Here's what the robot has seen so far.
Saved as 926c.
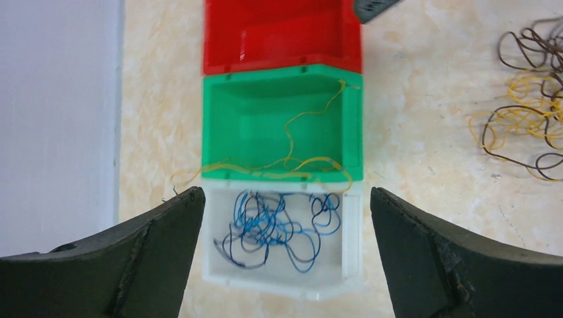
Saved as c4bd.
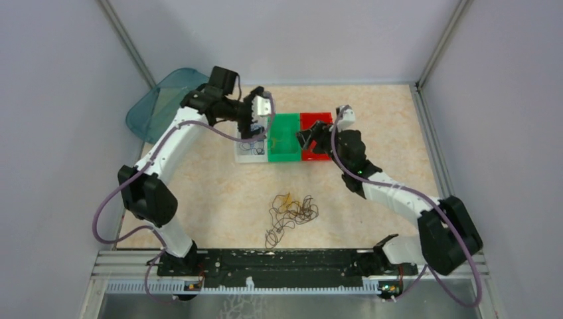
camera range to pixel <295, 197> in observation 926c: 374 millimetres.
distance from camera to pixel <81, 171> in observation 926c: 458 millimetres.
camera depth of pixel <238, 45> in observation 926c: 396 millimetres.
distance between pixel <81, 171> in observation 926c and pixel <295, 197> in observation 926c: 353 millimetres.
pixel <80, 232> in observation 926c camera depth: 460 millimetres.
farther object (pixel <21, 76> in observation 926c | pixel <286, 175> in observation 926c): Pixel <21, 76> in observation 926c.
